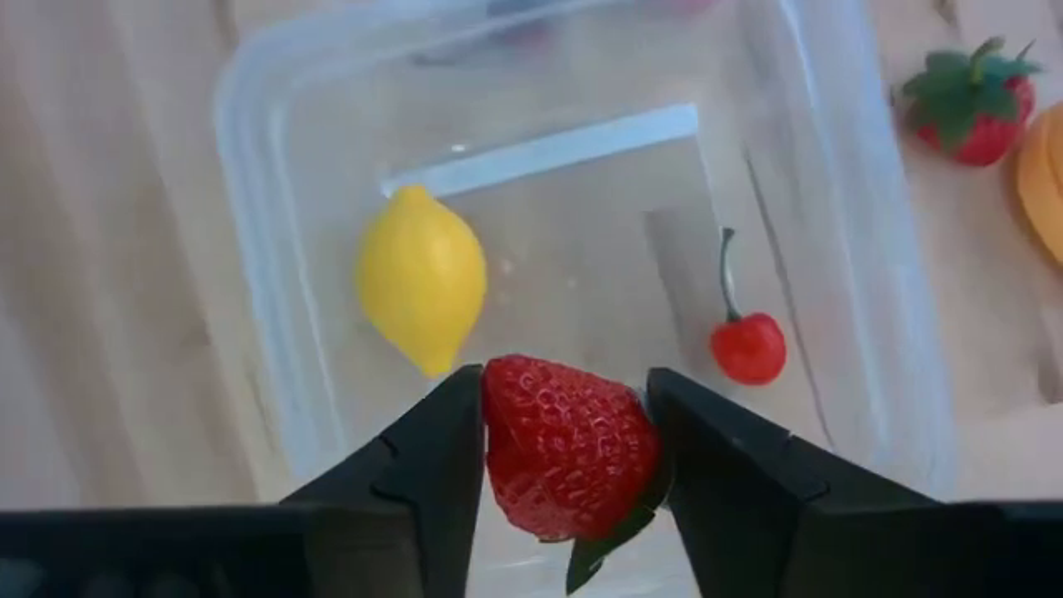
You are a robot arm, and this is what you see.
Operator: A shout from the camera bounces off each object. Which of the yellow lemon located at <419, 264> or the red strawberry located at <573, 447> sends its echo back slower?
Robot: the yellow lemon
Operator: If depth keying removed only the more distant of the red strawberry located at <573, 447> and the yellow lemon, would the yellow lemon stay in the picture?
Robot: no
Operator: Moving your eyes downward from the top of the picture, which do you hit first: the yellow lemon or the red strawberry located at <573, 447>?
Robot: the yellow lemon
